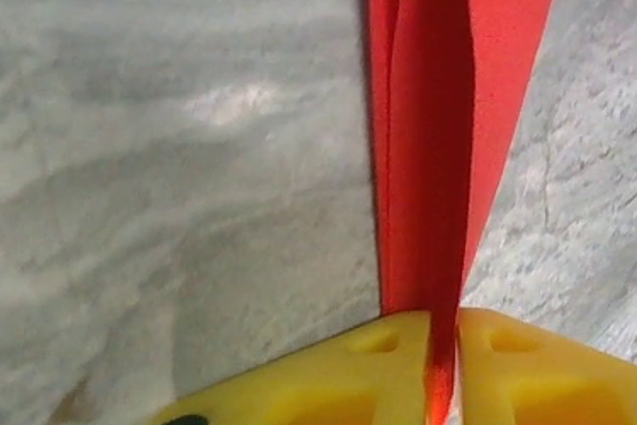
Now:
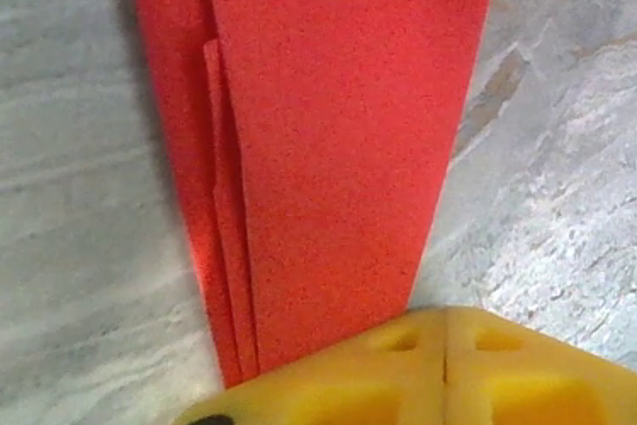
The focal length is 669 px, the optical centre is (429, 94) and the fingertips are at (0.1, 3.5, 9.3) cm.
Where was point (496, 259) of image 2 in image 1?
[562, 95]
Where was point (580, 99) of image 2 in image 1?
out of view
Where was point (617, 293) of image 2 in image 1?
out of view
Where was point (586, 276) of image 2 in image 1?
[627, 142]
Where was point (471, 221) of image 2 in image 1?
[548, 47]
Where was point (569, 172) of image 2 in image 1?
[624, 27]
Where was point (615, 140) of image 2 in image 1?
out of view
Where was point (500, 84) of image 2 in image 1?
out of view
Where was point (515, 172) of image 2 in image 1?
[585, 10]
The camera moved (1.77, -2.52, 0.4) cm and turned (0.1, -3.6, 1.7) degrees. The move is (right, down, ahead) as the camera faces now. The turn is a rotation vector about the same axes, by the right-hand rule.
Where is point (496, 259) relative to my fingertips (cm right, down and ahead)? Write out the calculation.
Same point in image 1: (562, 95)
Lens distortion: small
Without the rotation = (562, 95) rotated by (-0.1, 3.6, -1.7) degrees = (606, 92)
Parallax in y = 92 - 259 = -167 px
Pixels from centre = 92 - 94 = -2 px
Depth = (focal length * move down - pixels from centre * move ahead) / parallax = (669 * (-2.52) - (-2) * 0.4) / (-167) = (-1685.88 - (-0.8)) / (-167) = -1685.08 / (-167) = 10.1 cm
Right of the camera = (x - centre x) * depth / focal length = (496 - 429) * 10.1 / 669 = 1.0 cm
Down from the camera = (y - centre y) * depth / focal length = (259 - 94) * 10.1 / 669 = 2.5 cm
Offset = (right, down, depth) - fingertips = (1.0, 2.5, 10.1) - (0.1, 3.5, 9.3) = (0.9, -1.0, 0.8) cm
Would the fingertips close on that exact spot? maybe
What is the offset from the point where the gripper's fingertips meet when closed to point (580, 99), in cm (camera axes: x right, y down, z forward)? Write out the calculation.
Same point in image 1: out of view, so can't triangulate
Depth: about 10.5 cm
Right of the camera = (x - centre x) * depth / focal length = (580 - 429) * 10.5 / 669 = 2.4 cm
Down from the camera = (y - centre y) * depth / focal length = (99 - 94) * 10.5 / 669 = 0.1 cm
Offset = (right, down, depth) - fingertips = (2.4, 0.1, 10.5) - (0.1, 3.5, 9.3) = (2.3, -3.4, 1.2) cm
Would the fingertips close on that exact spot? no
